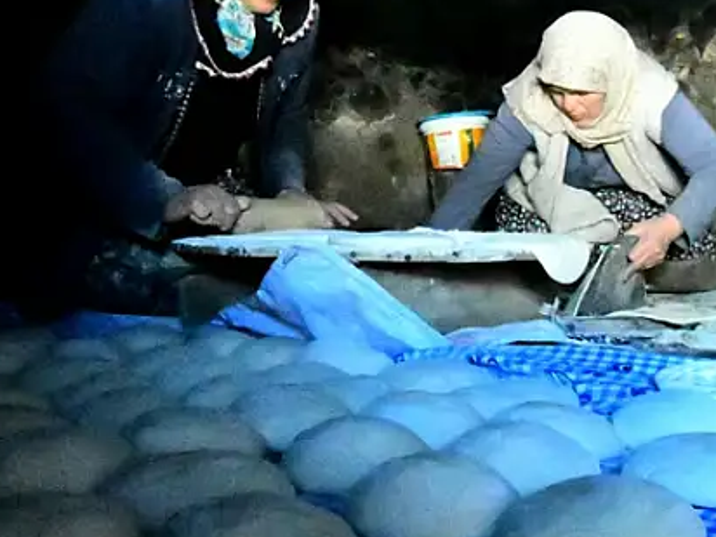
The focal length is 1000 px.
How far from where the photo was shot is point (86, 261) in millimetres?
2428

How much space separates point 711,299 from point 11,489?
2065 mm

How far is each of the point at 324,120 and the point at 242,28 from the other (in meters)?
1.10

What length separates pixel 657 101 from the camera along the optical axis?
288 centimetres

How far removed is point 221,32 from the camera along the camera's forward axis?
2563 mm

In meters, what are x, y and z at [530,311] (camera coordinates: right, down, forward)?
(0.37, 0.09, 2.10)

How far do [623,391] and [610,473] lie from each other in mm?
295

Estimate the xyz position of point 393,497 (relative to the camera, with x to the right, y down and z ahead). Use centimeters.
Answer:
(4, 24, 108)

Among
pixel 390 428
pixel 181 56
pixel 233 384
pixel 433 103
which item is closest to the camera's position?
pixel 390 428

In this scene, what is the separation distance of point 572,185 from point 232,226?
43.8 inches

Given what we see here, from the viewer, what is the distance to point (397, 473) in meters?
1.12

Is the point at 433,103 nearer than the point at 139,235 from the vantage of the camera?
No

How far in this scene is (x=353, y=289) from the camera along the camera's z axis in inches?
72.1

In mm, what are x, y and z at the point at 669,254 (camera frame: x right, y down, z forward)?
(979, -42, 3032)

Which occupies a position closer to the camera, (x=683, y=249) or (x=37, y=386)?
(x=37, y=386)

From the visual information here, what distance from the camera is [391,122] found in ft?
12.1

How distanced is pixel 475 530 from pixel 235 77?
1.83m

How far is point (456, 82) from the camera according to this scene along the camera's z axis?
3.68 meters

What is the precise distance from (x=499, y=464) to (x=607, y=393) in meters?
0.37

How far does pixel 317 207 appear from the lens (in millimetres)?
2621

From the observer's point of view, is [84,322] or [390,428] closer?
[390,428]

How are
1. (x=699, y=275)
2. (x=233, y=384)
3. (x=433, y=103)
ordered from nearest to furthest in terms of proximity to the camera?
(x=233, y=384), (x=699, y=275), (x=433, y=103)

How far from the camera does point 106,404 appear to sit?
4.69 feet
